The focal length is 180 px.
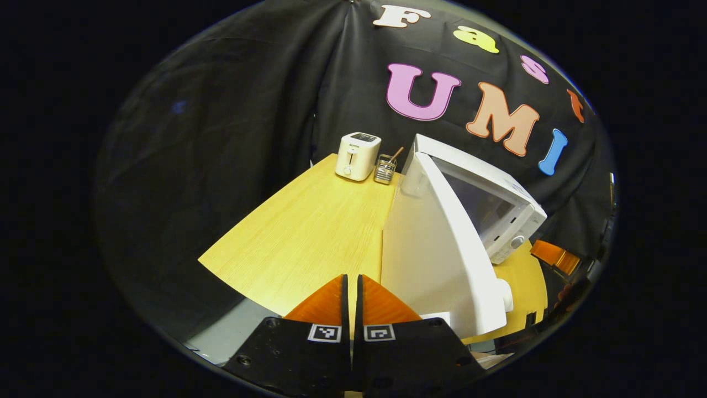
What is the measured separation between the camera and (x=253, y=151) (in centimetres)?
49.6

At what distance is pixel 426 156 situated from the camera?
0.32m

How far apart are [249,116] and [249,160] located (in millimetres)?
169

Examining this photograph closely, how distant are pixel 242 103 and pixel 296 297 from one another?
0.58 metres

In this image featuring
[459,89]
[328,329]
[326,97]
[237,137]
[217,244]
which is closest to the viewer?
[328,329]

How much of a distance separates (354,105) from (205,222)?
0.82m

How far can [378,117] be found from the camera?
0.74 m

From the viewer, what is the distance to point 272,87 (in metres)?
0.42

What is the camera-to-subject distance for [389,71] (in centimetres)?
58.0

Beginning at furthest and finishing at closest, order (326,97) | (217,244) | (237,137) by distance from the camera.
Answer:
(326,97) → (237,137) → (217,244)

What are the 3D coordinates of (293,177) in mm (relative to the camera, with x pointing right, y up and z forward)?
(-320, 151, 897)

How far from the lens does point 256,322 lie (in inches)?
23.38

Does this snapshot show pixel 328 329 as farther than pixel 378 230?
No

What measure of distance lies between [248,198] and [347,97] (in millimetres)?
671

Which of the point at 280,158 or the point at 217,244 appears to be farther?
the point at 280,158

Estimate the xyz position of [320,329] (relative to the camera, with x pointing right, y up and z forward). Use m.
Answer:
(-0.016, -0.068, 0.061)

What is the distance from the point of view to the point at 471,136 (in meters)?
0.59

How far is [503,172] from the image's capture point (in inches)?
16.91

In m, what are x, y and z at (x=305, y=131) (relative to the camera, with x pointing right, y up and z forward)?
(-0.239, 0.399, 0.798)

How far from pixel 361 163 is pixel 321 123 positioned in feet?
1.26

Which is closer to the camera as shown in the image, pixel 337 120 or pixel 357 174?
pixel 357 174

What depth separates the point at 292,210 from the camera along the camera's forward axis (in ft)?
1.47

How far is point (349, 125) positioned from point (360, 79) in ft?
0.90
